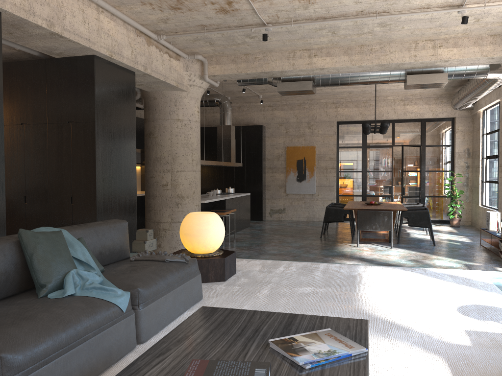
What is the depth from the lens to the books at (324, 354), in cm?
182.3
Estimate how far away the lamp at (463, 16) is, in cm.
559.7
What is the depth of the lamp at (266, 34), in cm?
628.4
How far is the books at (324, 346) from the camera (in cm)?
182.3
